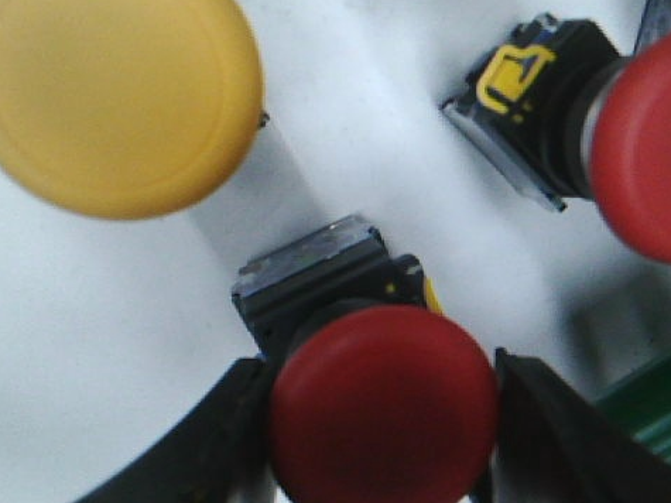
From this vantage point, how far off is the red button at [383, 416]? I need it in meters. about 0.107 m
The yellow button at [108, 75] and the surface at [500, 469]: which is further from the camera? the surface at [500, 469]
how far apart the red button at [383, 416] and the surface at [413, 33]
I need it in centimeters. about 10.0 cm
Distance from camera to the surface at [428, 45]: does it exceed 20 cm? no
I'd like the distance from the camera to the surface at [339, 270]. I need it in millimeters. about 145 mm
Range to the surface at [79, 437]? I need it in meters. about 0.185 m
